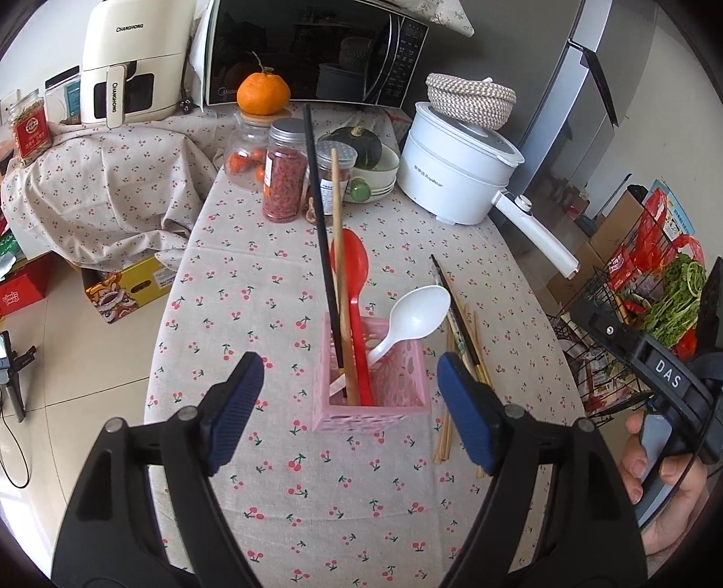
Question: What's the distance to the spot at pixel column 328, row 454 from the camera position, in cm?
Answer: 22.2 cm

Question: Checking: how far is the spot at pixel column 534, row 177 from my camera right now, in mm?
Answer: 515 mm

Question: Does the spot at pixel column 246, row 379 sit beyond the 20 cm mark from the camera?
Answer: No

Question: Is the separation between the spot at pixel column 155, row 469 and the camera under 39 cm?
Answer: Yes

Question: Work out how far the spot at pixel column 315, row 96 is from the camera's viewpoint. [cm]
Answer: 46.9 cm

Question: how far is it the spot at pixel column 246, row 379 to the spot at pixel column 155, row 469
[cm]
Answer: 20.1 cm

